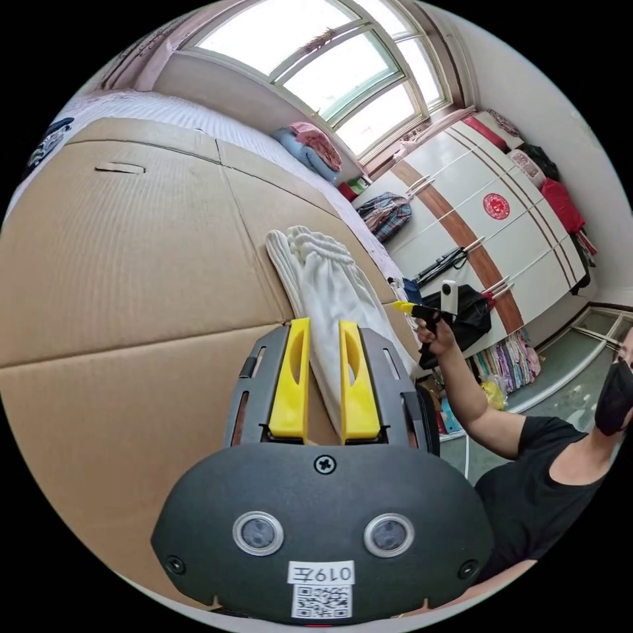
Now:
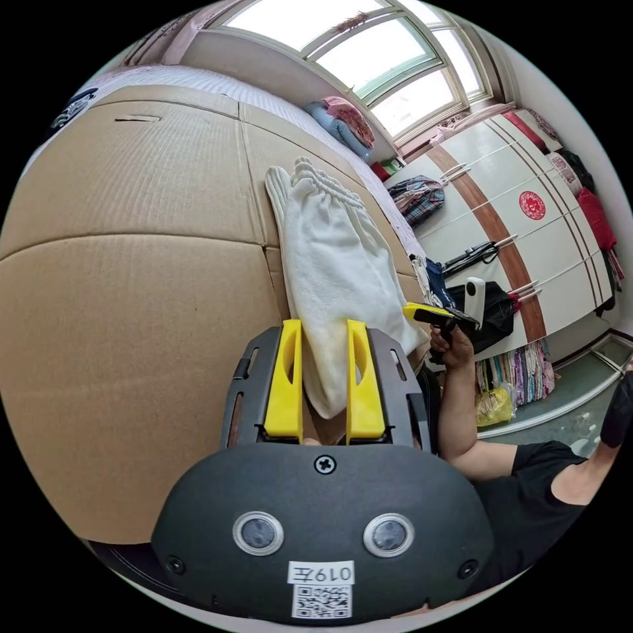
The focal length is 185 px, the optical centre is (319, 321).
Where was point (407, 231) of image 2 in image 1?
[381, 252]
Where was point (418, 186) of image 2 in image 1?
[385, 204]
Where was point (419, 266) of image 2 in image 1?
[397, 288]
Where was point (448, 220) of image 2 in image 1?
[417, 232]
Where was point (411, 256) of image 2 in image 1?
[389, 280]
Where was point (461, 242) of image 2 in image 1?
[431, 251]
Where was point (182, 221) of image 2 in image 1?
[209, 313]
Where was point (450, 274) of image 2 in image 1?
[425, 283]
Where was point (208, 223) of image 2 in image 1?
[232, 310]
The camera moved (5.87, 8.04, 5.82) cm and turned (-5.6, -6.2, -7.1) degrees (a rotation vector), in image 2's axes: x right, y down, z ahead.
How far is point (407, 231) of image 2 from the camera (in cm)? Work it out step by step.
Same point in image 1: (381, 252)
Lens distortion: too large to triangulate
Depth ≈ 141.0 cm
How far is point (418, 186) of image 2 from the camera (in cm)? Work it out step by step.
Same point in image 1: (385, 204)
Lens distortion: too large to triangulate
Depth ≈ 196.1 cm
